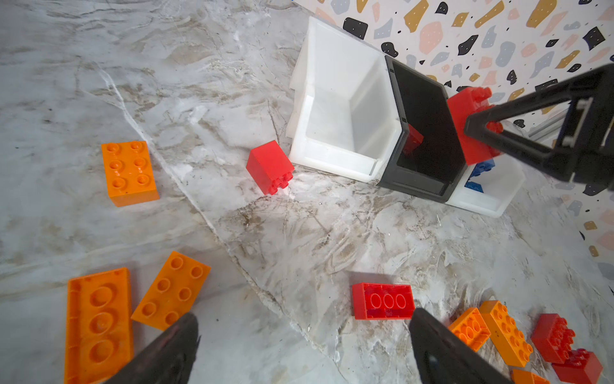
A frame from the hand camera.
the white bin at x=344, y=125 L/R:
right
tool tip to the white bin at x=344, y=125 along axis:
0.29 m
